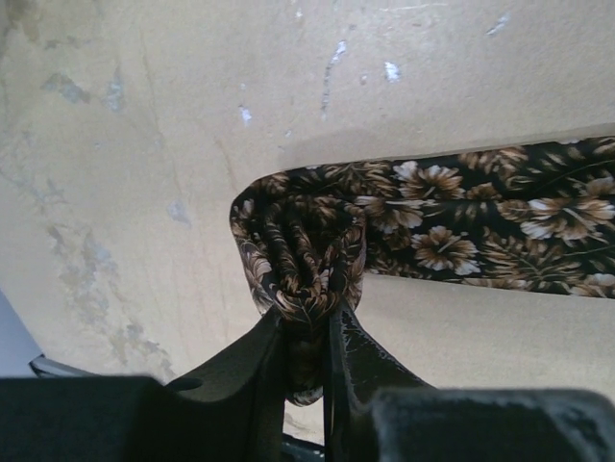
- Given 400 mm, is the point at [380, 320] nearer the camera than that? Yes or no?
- yes
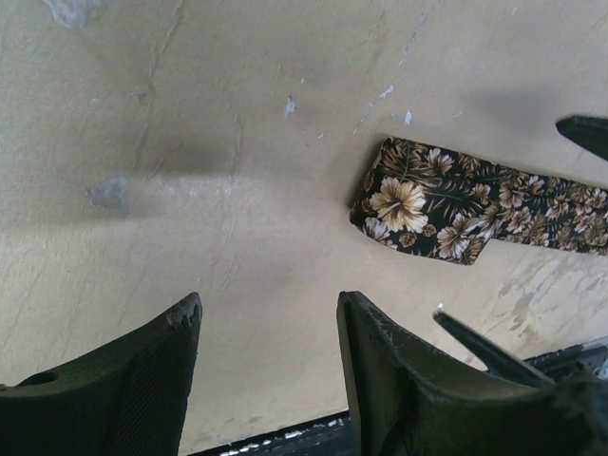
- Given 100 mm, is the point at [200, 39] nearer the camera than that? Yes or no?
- no
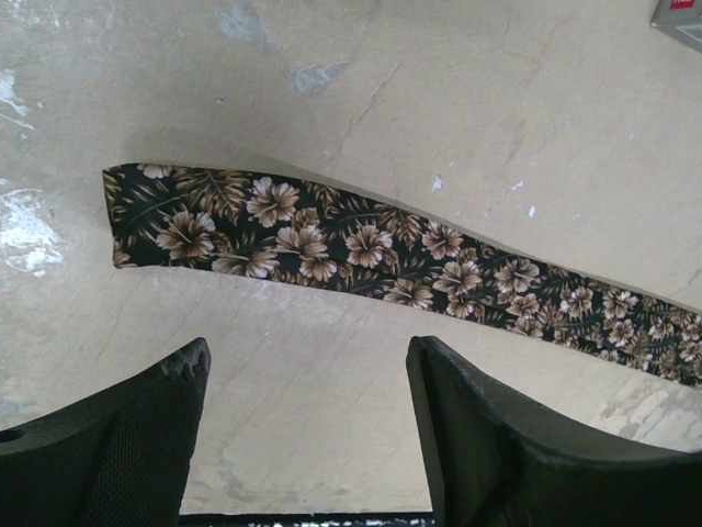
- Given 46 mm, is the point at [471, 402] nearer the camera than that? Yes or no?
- no
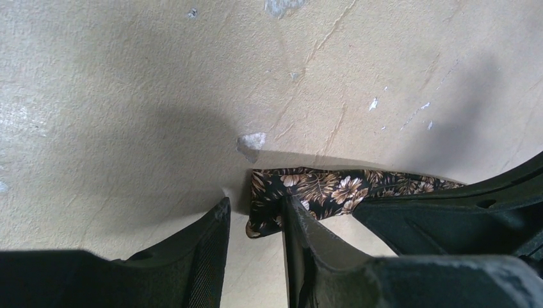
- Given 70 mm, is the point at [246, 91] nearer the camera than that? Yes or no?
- no
